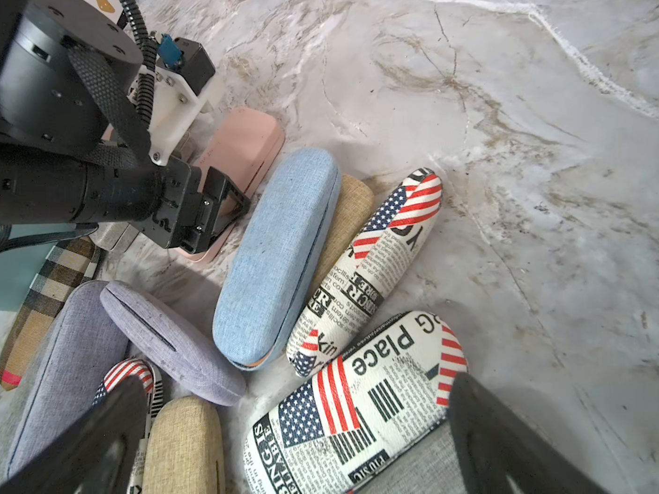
Q: displacement to the newsprint flag case at (356, 408), fingertip origin, gripper axes
A: Right by 1.4 inches, down by 4.0 inches, forward by 2.4 inches
Q: Where does the light blue case at (276, 258) sit laterally compared with the fingertips?
A: Left by 0.6 inches
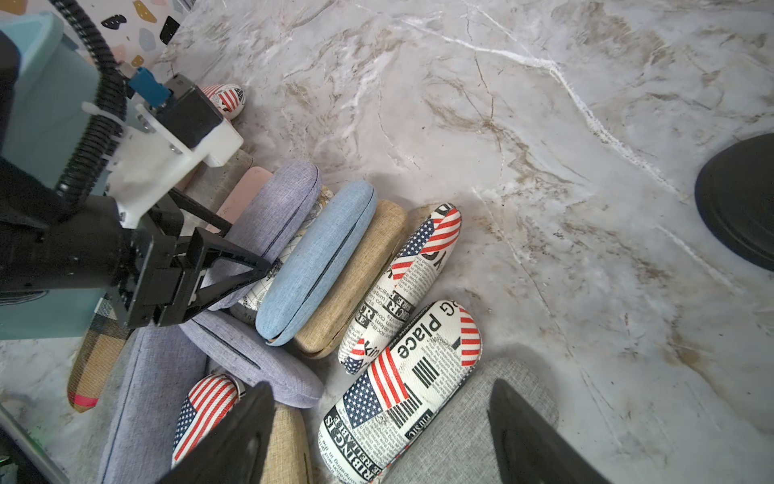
Q: displacement to the lavender case at (284, 197), fingertip origin, gripper axes
A: Left by 3.5 inches, up by 0.5 inches, forward by 6.7 inches
Q: Where does the grey case at (460, 418) sit laterally compared with the fingertips?
A: Right by 2.2 inches
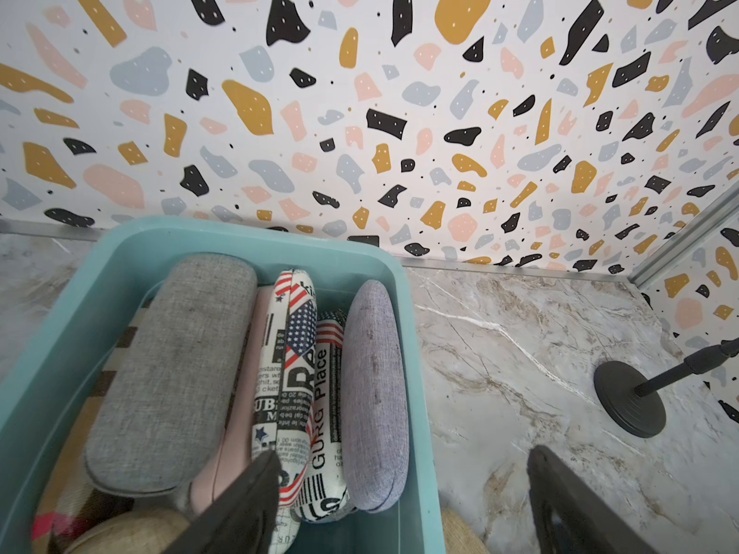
Q: Where does the flag newsprint at (286, 375) sit laterally compared with the fingertips?
A: Left by 3.0 inches
